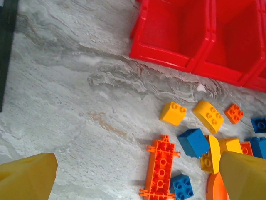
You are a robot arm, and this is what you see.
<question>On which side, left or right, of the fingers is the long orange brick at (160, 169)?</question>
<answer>It's right for the long orange brick at (160, 169).</answer>
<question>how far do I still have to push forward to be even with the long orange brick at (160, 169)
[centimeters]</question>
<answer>Close to 11.5 centimeters.</answer>
